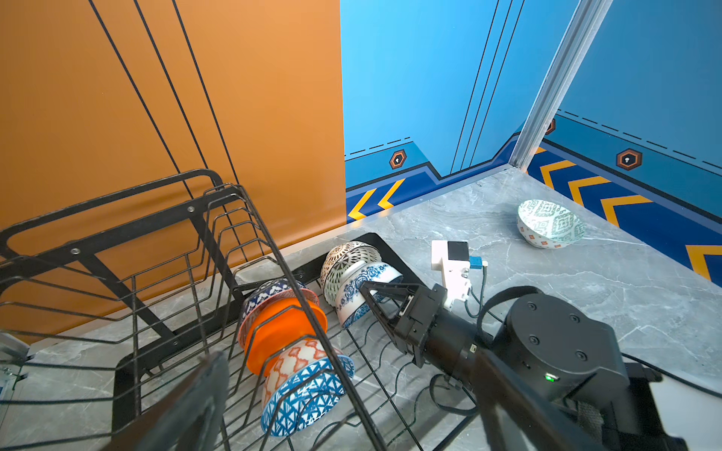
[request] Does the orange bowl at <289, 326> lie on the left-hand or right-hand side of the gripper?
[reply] Left.
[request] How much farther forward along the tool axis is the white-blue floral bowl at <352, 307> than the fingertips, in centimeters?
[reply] 19.2 cm.
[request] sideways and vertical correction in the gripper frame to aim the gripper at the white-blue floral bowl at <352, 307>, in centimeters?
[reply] Right by 0.3 cm and down by 15.9 cm.
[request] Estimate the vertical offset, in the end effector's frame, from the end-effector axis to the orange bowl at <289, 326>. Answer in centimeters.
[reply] Down by 16.9 cm.
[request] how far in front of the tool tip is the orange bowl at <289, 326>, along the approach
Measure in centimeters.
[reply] 17.2 cm.
